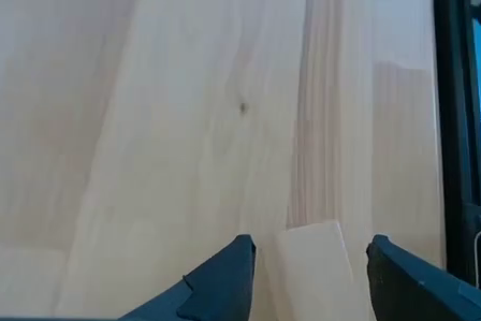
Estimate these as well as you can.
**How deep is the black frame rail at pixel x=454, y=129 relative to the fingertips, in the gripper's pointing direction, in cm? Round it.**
12 centimetres along the approach axis.

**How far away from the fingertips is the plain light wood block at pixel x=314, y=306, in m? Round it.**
Around 0.04 metres to the plain light wood block at pixel x=314, y=306.

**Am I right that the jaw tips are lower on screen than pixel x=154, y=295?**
No.

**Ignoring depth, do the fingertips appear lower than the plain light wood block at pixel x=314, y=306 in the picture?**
No.

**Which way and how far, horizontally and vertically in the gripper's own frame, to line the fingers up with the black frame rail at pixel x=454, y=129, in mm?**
Aligning the claw with the black frame rail at pixel x=454, y=129 in the gripper's own frame takes 103 millimetres to the right and 21 millimetres up.

